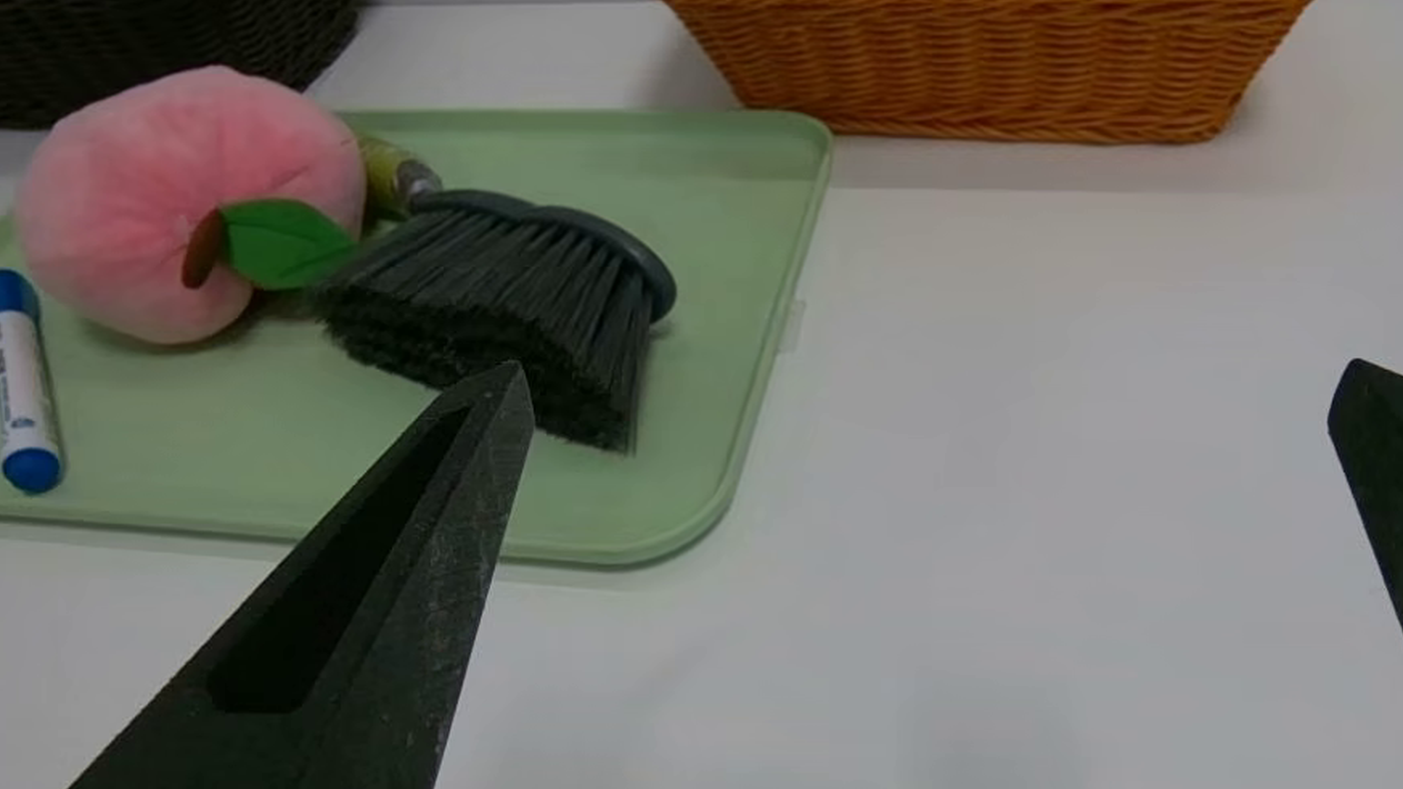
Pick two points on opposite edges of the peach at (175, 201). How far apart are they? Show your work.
Real size: about 11.8 cm
Edge pixels: (45, 291), (315, 105)
Size in the image = sqrt((315 - 45)^2 + (291 - 105)^2) = 328 px
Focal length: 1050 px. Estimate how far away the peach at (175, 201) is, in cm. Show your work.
Distance = focal length * real size / size in the image = 1050 * 11.8 / 328 = 37.8 cm
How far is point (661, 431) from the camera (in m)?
0.358
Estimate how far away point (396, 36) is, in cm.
61.5
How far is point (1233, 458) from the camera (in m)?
0.334
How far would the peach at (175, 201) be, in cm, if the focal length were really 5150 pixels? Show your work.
Distance = focal length * real size / size in the image = 5150 * 11.8 / 328 = 185.3 cm
